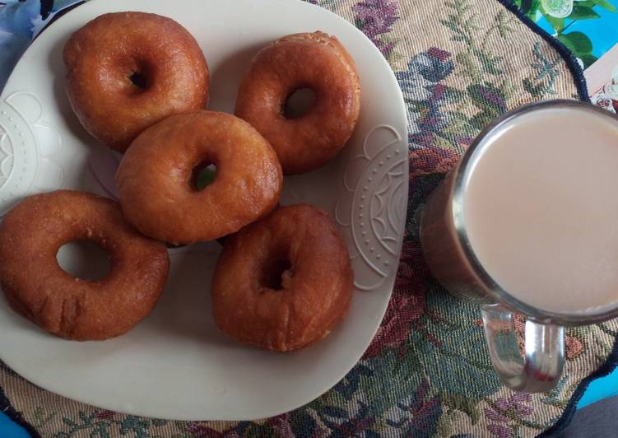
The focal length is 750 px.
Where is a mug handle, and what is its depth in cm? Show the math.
Location: (535, 350)
Opposite edges: (480, 309), (557, 382)
Size in pixels = √((557 − 480)² + (382 − 309)²) = 106 px
Real size ≈ 5.0 cm
Distance = focal length × real size / size in pixels = 750 × 5.0 / 106 = 35.4 cm
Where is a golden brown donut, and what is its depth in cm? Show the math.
Location: (174, 172)
Opposite edges: (118, 190), (279, 165)
Size in pixels = √((279 − 118)² + (190 − 165)²) = 163 px
Real size ≈ 8.1 cm
Distance = focal length × real size / size in pixels = 750 × 8.1 / 163 = 37.3 cm
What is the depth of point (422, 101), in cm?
43.3
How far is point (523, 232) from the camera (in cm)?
34.0
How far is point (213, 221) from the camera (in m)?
0.37
